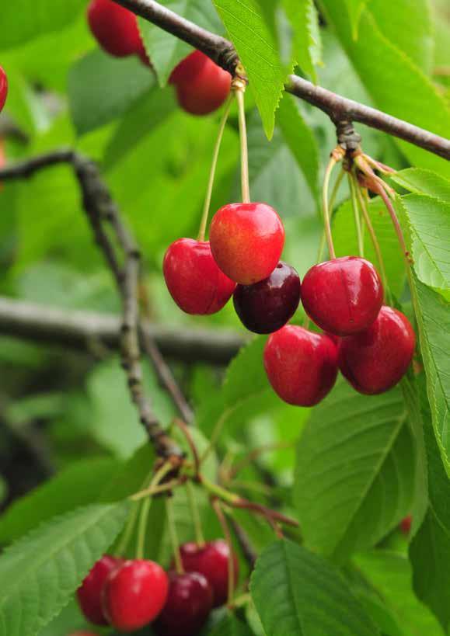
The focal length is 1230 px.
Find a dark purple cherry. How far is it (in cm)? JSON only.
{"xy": [269, 300], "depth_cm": 31.7}
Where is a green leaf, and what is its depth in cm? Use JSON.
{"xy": [354, 470], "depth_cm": 40.4}
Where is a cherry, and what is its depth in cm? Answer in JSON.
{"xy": [378, 352], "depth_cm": 32.1}
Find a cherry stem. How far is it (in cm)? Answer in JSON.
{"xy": [213, 170], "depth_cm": 33.5}
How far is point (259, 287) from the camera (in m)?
0.32
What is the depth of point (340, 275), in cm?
31.3
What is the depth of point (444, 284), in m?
0.29
